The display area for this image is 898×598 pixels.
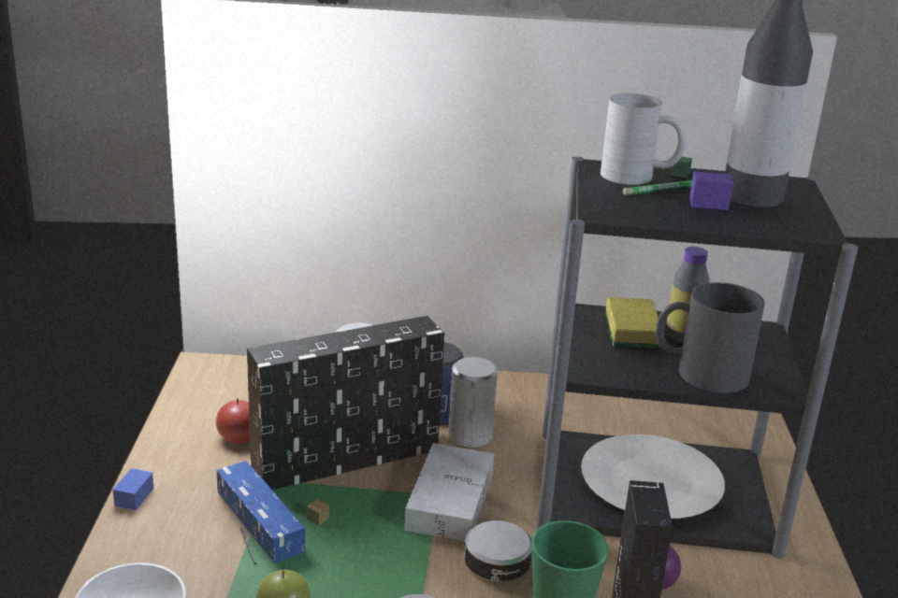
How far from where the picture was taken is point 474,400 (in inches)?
62.95

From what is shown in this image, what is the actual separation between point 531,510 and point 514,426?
8.17 inches

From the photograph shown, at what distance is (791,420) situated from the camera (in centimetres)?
349.3

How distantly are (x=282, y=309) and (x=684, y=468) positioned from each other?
2.351ft

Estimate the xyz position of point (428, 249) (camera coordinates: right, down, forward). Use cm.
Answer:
(-3.3, -8.2, 181.7)

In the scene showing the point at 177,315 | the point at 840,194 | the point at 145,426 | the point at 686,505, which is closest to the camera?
the point at 686,505

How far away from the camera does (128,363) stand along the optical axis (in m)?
3.60

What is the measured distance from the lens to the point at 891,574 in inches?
112.36

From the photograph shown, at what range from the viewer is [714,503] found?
1.50m

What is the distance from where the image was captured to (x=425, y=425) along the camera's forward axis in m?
1.60

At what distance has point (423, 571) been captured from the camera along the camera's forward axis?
139.0cm

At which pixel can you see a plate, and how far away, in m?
(654,463), 1.599 m

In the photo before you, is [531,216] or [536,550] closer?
[536,550]

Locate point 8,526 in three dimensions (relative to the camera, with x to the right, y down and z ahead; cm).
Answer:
(-112.5, 58.2, 284.2)

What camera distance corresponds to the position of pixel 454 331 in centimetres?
188.4

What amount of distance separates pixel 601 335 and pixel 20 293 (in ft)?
10.01

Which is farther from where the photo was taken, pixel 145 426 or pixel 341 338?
pixel 145 426

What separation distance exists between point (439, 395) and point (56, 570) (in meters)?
1.55
